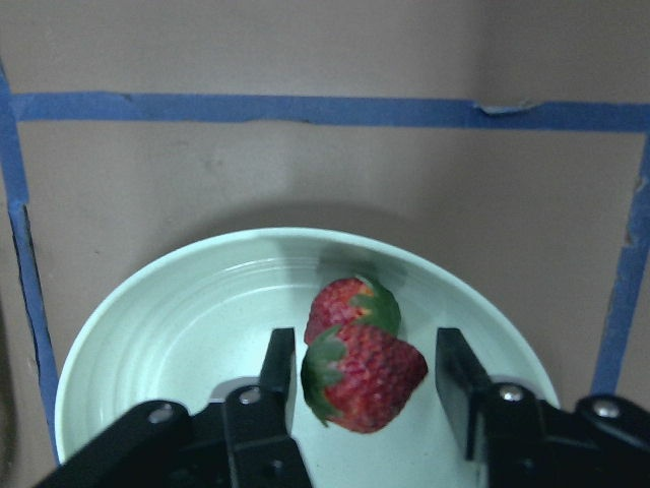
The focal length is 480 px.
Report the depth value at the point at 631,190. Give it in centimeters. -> 16.8 centimeters.
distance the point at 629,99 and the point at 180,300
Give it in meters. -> 0.174 meters.
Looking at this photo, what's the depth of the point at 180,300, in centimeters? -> 18.1 centimeters.
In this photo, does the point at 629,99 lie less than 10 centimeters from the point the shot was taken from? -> No.
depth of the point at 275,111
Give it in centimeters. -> 17.0 centimeters.
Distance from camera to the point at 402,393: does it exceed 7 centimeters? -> Yes.
